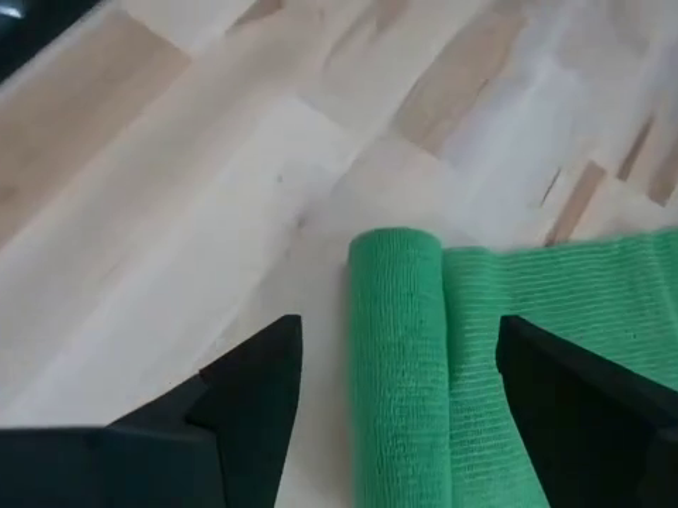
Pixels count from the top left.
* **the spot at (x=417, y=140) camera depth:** 20.7 cm.
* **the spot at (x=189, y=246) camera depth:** 18.3 cm.
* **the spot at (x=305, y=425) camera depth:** 16.7 cm.
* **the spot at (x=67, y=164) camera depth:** 18.8 cm.
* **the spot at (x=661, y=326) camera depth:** 18.7 cm.
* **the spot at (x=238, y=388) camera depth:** 6.9 cm.
